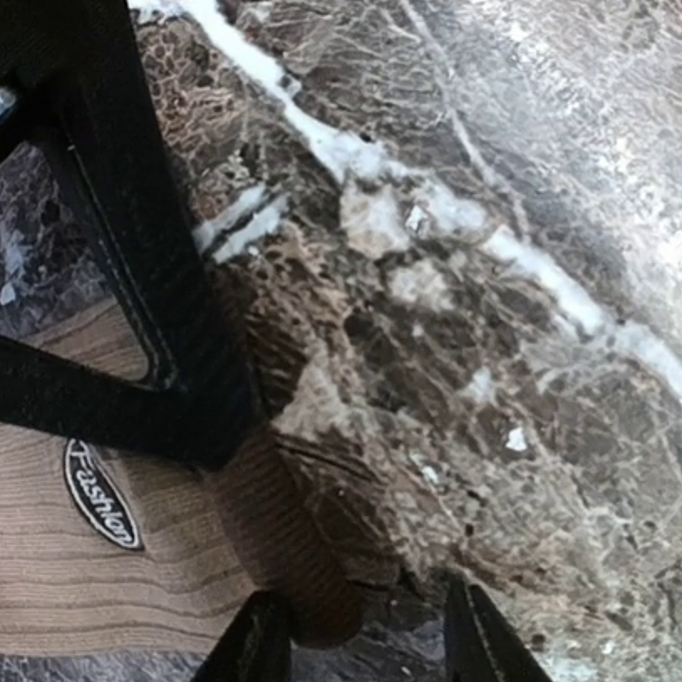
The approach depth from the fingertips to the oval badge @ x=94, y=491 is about 0.02 metres.
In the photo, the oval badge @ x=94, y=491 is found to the left of the gripper.
